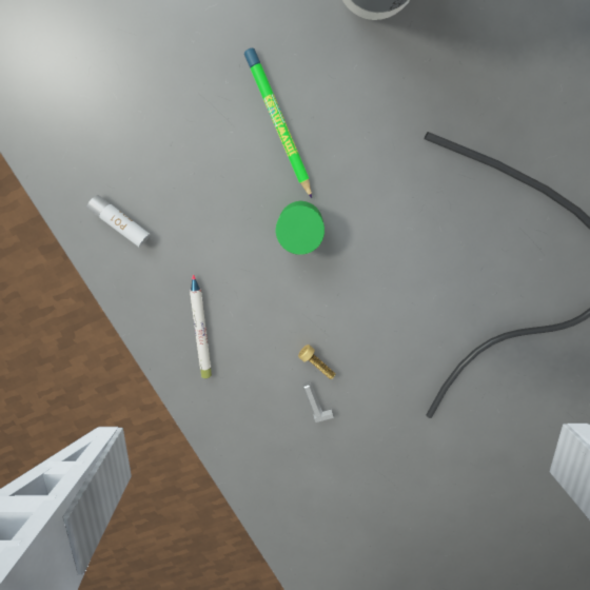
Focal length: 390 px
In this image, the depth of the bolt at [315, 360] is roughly 358 mm.
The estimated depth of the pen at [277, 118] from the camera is 290 mm.
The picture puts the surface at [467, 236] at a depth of 324 mm.
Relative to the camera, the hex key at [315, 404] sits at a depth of 376 mm.
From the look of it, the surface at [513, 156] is 302 mm from the camera.
